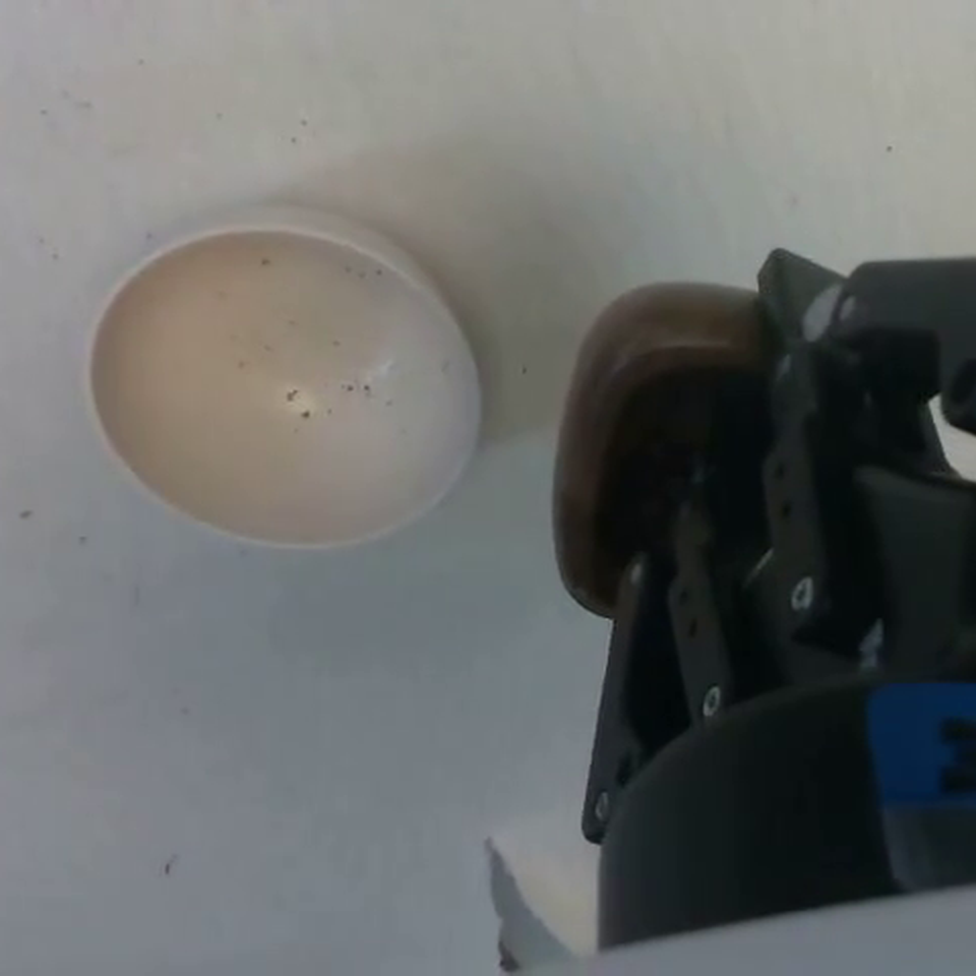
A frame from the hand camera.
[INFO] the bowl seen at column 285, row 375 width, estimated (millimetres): 118
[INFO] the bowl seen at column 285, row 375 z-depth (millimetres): 438
